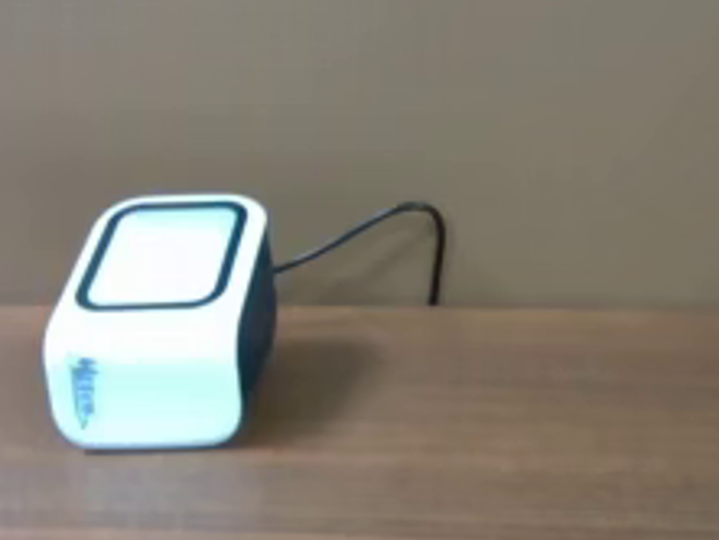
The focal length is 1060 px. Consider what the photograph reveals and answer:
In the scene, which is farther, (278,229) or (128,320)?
(278,229)

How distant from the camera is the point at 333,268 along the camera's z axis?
667 millimetres

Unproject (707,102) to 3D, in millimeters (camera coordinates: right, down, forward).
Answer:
(192, -94, 566)

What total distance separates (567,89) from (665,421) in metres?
0.200

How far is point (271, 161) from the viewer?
650mm

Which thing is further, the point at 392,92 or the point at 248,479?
the point at 392,92

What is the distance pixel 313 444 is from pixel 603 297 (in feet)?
0.700

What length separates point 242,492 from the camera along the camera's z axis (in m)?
0.482

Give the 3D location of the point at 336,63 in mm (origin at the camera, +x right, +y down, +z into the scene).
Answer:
(-10, -116, 616)

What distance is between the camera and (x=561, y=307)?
63.6cm

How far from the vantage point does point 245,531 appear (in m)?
0.455

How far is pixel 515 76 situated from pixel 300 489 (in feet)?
0.850

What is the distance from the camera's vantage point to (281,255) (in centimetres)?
67.3

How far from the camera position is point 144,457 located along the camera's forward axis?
1.721 ft

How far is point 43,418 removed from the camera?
57.3 centimetres

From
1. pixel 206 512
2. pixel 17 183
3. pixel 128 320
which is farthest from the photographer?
pixel 17 183

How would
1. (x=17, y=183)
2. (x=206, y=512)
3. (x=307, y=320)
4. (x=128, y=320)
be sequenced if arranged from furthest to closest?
(x=17, y=183) > (x=307, y=320) > (x=128, y=320) > (x=206, y=512)

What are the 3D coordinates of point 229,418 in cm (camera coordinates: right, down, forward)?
(-5.8, 7.0, 51.5)

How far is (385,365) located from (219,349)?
11.0cm

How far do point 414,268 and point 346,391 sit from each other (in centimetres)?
12.1

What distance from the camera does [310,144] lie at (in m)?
0.639

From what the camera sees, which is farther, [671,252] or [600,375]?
[671,252]

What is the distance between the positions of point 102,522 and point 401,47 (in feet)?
0.964
